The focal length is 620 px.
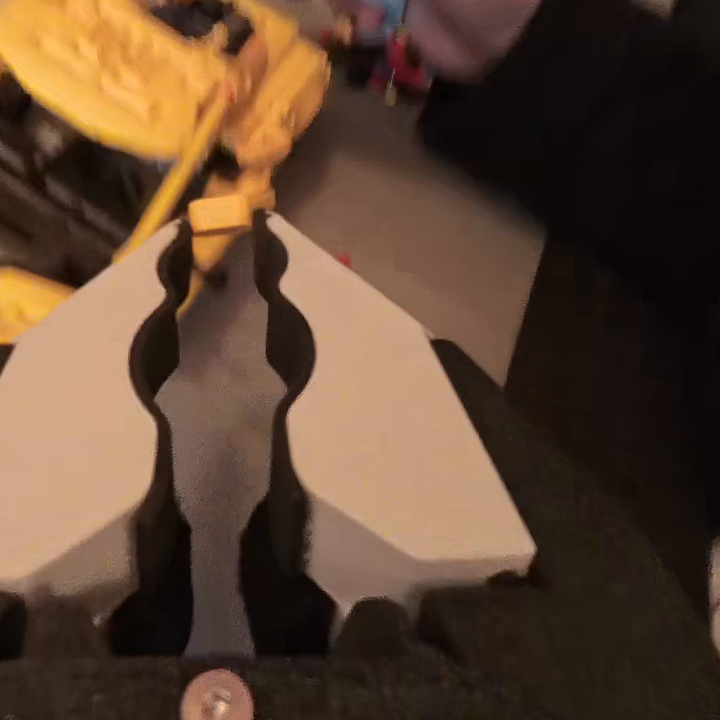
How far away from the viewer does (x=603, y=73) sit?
0.318 m

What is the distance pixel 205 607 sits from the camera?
0.190 meters

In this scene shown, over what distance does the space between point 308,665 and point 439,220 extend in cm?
30.7

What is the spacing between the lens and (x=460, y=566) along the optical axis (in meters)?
0.071

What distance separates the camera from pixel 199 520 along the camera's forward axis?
200 millimetres

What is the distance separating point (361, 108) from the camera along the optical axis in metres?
0.355

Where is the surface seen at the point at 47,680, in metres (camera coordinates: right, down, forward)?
(-0.026, 0.026, 0.051)

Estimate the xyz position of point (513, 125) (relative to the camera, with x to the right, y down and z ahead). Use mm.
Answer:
(78, -128, 342)

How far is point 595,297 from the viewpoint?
13.86 inches

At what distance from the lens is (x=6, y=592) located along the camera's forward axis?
0.196 ft

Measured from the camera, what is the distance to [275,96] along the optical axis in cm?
24.0

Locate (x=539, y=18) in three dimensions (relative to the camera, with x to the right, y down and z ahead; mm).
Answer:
(83, -167, 304)

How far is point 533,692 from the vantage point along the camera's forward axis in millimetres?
63
